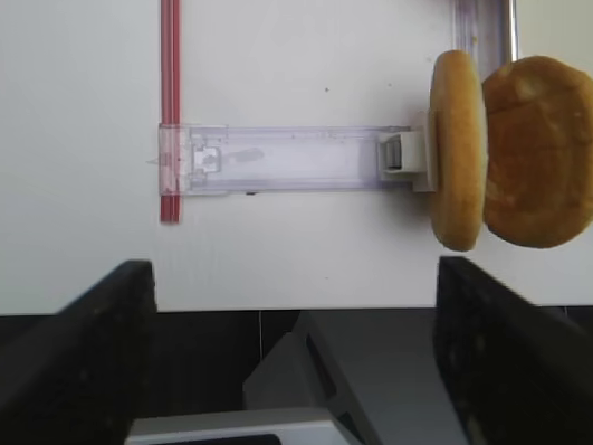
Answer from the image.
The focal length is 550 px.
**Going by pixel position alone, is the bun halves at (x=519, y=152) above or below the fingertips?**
above

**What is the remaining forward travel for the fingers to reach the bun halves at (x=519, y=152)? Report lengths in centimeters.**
13.7

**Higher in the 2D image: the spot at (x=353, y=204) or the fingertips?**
the spot at (x=353, y=204)

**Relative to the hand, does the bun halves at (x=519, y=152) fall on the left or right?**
right

